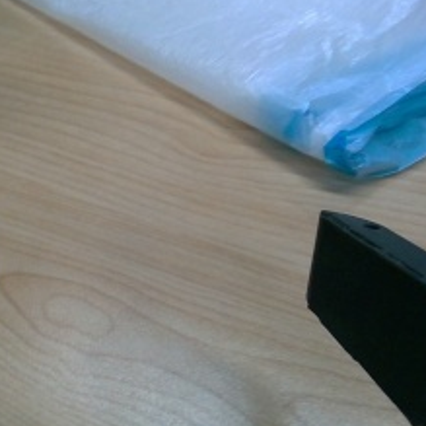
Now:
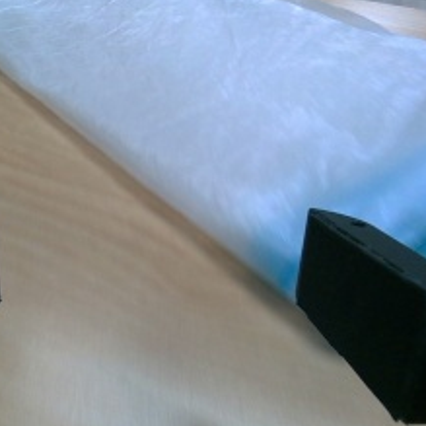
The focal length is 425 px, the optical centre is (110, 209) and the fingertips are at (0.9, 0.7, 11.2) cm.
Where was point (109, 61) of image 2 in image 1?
out of view
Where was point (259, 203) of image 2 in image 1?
[267, 74]
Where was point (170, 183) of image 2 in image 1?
[186, 69]
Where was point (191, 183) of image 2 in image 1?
[205, 66]
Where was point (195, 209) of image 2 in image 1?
[209, 86]
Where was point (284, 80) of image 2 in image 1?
out of view
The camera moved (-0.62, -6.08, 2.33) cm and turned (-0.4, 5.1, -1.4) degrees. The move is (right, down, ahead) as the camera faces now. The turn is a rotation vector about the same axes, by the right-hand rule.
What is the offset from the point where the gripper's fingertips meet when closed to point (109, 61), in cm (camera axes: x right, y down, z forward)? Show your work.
Same point in image 1: out of view, so can't triangulate
Depth by eye ≈ 28.2 cm
Right of the camera = (x − centre x) × depth ÷ focal length = (109 − 110) × 28.2 ÷ 425 = -0.1 cm
Down from the camera = (y − centre y) × depth ÷ focal length = (61 − 209) × 28.2 ÷ 425 = -9.8 cm
Offset = (right, down, depth) − fingertips = (-0.1, -9.8, 28.2) − (0.9, 0.7, 11.2) = (-1.0, -10.5, 17.0) cm
Is that point where the fingertips would close? no
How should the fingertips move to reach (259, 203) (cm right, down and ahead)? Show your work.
Same point in image 1: (267, 74)
Lens distortion: small
With the camera's turn undone = (267, 74) rotated by (0.4, -5.1, 1.4) degrees = (229, 78)
Shift in y = 78 − 203 = -125 px
Pixels from centre = 78 − 209 = -131 px
Depth = (focal length × move down − pixels from centre × move ahead) ÷ shift = (425 × (-6.08) − (-131) × 2.33) ÷ (-125) = (-2584 − (-305.23)) ÷ (-125) = -2278.77 ÷ (-125) = 18.2 cm
Right of the camera = (x − centre x) × depth ÷ focal length = (259 − 110) × 18.2 ÷ 425 = 6.4 cm
Down from the camera = (y − centre y) × depth ÷ focal length = (203 − 209) × 18.2 ÷ 425 = -0.3 cm
Offset = (right, down, depth) − fingertips = (6.4, -0.3, 18.2) − (0.9, 0.7, 11.2) = (5.5, -1.0, 7.0) cm
Is that point where the fingertips would close? no
